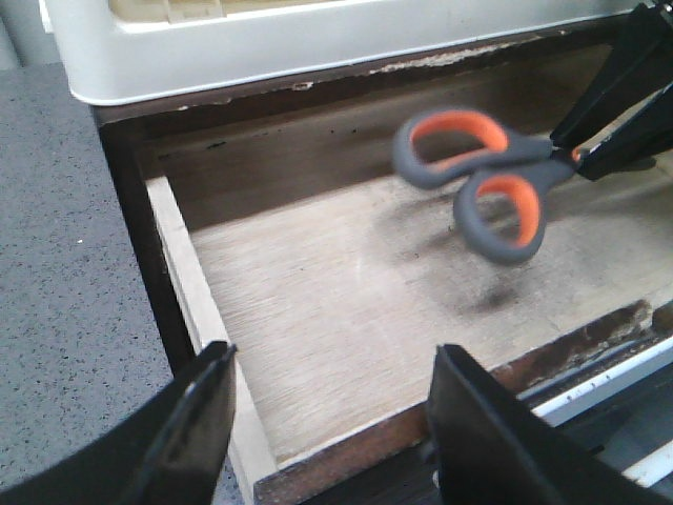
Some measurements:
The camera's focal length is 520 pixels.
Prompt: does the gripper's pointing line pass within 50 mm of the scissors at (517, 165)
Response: No.

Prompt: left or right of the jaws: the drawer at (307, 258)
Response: Left.

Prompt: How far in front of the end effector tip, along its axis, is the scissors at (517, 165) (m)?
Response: Approximately 0.150 m.

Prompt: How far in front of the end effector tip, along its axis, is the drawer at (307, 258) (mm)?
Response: Approximately 147 mm.

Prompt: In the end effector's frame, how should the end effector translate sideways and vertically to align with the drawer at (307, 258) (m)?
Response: 0.013 m left and 0.034 m down.

